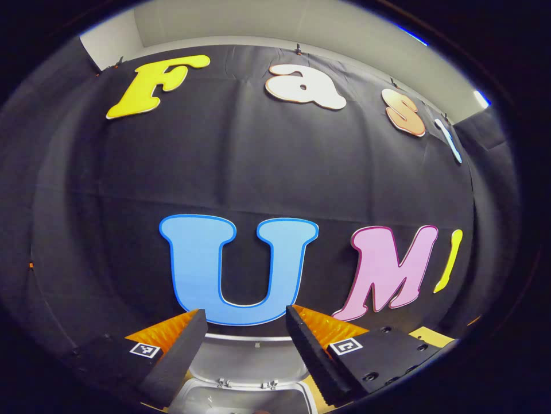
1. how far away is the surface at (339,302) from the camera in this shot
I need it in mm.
Close to 407 mm.
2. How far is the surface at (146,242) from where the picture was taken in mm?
Estimated at 348 mm.
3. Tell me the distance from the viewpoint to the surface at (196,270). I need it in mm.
Approximately 359 mm.
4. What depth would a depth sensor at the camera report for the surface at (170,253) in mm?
Depth: 351 mm.
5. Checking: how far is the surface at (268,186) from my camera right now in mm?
397 mm, roughly.
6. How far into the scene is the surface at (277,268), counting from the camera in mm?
Estimated at 388 mm.
